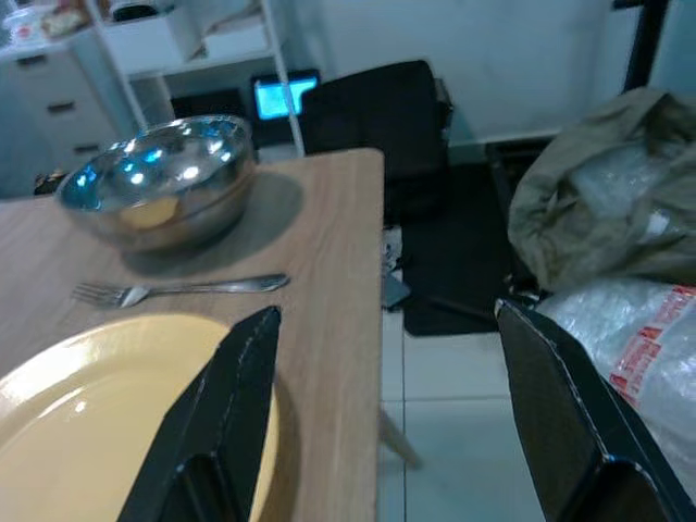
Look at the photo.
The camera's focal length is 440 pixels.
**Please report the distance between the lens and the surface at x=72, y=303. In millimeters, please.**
I'd say 394 mm.

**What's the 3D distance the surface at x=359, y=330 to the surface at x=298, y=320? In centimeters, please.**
It comes to 4.7 cm.

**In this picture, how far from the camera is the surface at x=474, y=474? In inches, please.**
Somewhere near 34.8 in.

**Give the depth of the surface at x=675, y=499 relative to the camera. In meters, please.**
Its depth is about 0.061 m.

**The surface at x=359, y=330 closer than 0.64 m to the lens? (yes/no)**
yes

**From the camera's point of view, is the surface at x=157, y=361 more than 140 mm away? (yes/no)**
yes

